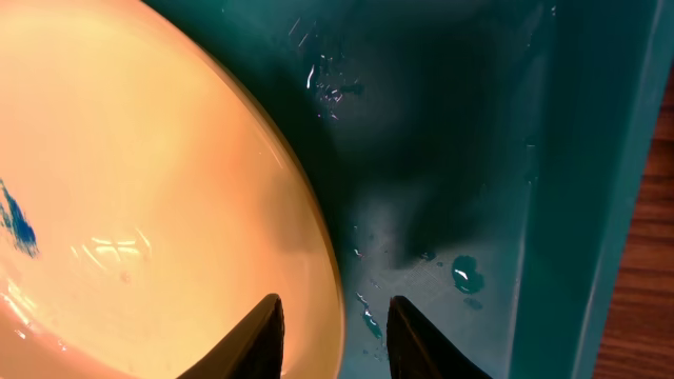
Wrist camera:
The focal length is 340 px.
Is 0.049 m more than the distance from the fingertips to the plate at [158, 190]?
no

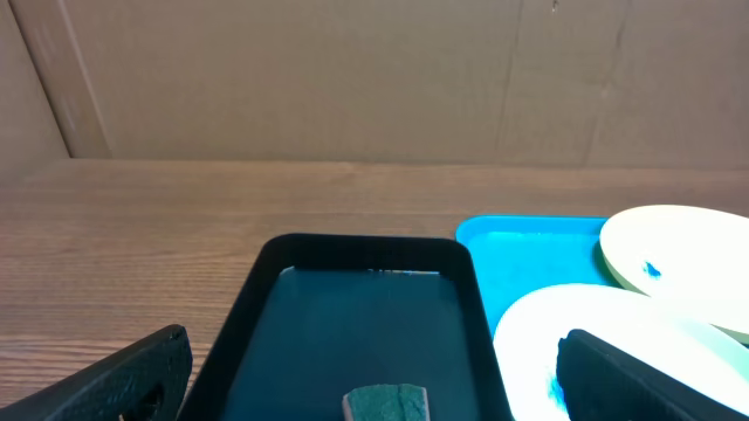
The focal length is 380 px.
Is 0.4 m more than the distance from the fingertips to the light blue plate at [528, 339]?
yes

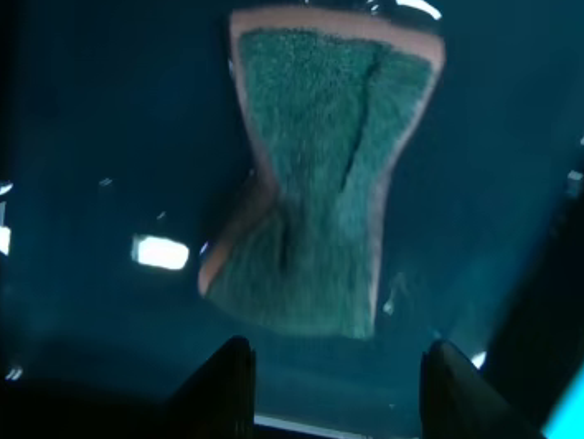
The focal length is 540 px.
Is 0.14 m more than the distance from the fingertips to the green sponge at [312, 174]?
yes

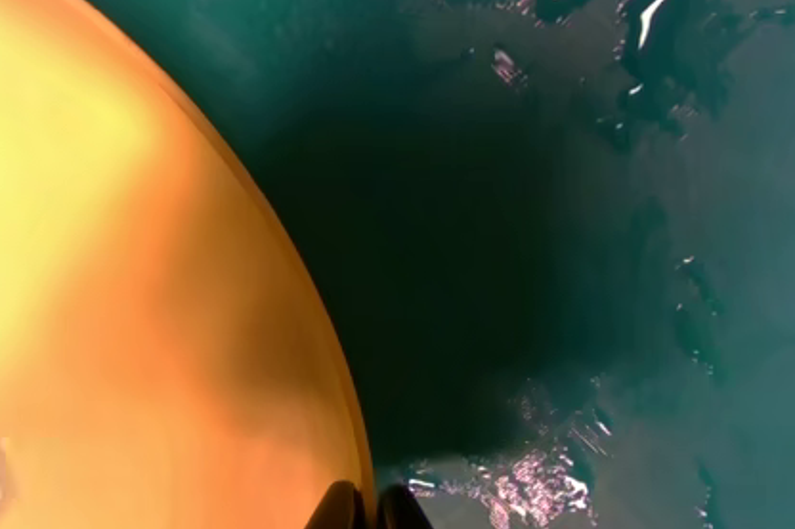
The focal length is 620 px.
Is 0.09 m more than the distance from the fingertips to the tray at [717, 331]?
yes

